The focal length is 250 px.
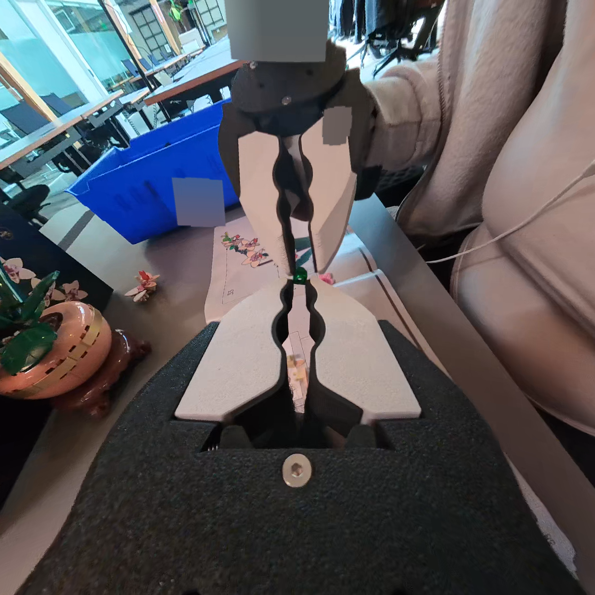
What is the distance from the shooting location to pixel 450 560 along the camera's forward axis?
0.039m

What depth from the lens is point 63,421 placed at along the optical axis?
228mm

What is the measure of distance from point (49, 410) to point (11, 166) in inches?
95.88

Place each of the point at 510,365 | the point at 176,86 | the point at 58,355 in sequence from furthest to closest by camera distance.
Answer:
the point at 176,86, the point at 510,365, the point at 58,355

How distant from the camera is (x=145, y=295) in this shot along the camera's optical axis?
0.306 meters

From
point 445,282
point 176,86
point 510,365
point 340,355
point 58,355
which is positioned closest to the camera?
point 340,355

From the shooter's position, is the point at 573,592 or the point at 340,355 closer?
the point at 573,592

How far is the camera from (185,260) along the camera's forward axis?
347mm

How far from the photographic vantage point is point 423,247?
34.8 cm

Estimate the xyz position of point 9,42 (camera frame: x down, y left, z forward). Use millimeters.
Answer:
(-3545, 4002, 3468)

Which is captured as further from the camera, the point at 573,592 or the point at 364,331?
the point at 364,331

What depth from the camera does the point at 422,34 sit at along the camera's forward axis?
8.373ft

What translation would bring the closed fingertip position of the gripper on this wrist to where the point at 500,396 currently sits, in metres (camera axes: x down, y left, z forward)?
(0.067, -0.119, 0.003)

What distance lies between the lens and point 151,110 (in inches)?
160.17

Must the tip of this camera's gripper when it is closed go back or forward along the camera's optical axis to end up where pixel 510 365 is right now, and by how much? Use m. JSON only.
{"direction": "forward", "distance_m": 0.079}

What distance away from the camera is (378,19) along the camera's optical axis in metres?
2.411

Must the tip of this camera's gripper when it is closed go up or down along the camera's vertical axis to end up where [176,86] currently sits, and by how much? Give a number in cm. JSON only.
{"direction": "up", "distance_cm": 109.9}

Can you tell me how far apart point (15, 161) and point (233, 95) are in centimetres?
257.8

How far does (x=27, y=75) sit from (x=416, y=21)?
5190 millimetres

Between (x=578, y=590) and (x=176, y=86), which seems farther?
(x=176, y=86)

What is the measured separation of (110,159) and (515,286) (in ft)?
1.995

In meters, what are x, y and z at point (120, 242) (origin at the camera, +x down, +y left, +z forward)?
(-0.099, 0.318, 0.449)

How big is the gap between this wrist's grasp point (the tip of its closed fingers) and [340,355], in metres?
0.071

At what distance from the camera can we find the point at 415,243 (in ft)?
1.093

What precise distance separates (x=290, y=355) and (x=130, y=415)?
14.5cm

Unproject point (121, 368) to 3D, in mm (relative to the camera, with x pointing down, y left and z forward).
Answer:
(63, 156, 221)

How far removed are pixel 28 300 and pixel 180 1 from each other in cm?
742.9
